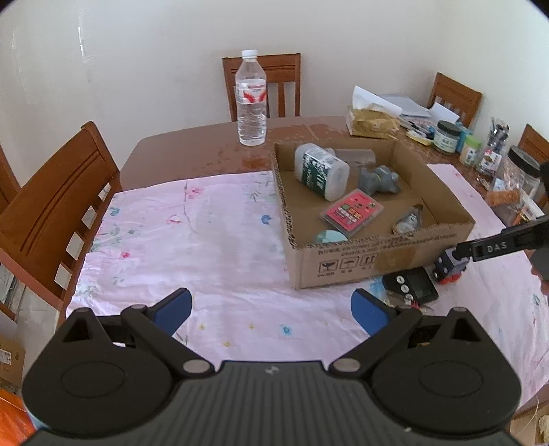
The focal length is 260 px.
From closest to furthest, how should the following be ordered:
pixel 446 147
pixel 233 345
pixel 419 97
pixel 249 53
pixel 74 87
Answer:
pixel 233 345
pixel 249 53
pixel 446 147
pixel 74 87
pixel 419 97

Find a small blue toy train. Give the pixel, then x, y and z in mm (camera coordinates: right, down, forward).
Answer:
(450,266), at (216, 44, 253)

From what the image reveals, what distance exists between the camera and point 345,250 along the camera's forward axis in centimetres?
24.8

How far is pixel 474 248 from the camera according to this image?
7.46 inches

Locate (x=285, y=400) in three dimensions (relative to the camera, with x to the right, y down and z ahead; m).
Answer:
(0.003, 0.038, 0.048)

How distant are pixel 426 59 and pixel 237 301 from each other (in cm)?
172.5

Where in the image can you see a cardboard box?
(384,261)

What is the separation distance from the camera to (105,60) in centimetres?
87.0

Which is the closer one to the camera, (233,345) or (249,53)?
(233,345)

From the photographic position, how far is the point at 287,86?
1146mm

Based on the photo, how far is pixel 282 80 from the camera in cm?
110.8

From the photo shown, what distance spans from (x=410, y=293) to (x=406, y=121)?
0.629m

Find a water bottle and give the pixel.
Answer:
(252, 100)

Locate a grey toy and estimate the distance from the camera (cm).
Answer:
(379, 178), 37.4 cm

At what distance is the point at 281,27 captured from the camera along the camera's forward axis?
959 millimetres

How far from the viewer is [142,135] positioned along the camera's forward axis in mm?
1214

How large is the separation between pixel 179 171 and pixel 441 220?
0.492m

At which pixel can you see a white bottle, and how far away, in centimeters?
[321,172], 35.8 centimeters

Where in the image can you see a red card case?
(352, 213)

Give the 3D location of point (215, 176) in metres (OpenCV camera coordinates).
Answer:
(-0.103, -0.100, 0.458)

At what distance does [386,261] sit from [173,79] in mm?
1270

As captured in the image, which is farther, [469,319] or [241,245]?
[241,245]

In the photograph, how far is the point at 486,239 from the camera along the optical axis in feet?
0.582
